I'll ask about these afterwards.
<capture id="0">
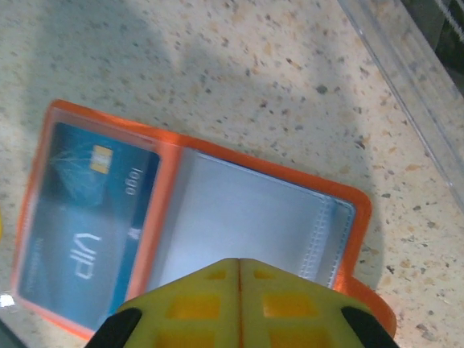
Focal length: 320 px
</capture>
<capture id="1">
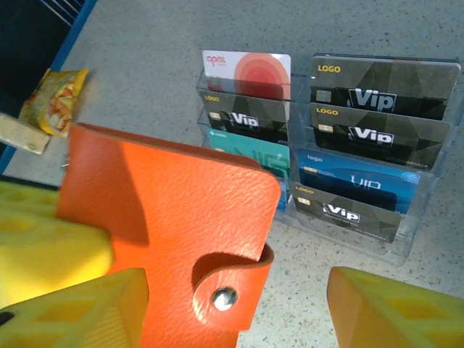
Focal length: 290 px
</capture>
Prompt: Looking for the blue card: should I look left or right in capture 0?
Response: left

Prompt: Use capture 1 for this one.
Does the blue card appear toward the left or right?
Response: right

